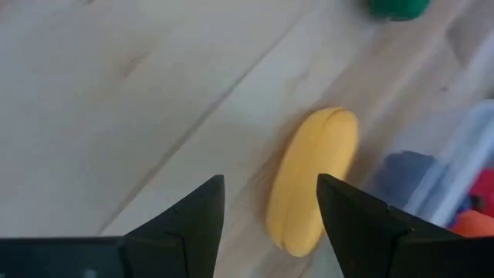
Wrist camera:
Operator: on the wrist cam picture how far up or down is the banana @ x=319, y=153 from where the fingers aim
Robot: 3 mm up
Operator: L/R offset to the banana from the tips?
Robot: 27 mm to the right
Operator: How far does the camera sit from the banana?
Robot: 131 mm
